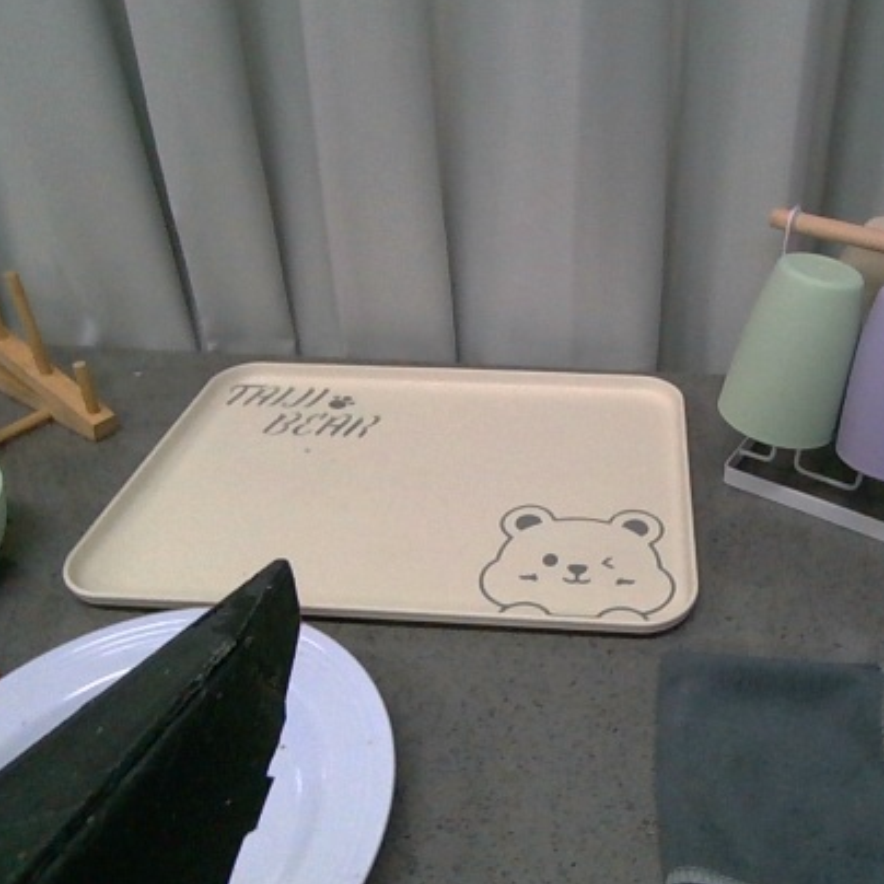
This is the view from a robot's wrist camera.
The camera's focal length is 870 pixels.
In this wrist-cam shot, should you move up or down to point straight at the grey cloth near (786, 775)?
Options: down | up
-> down
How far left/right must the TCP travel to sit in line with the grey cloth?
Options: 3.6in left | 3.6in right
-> 3.6in right
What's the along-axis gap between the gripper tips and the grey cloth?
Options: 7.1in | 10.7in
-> 7.1in
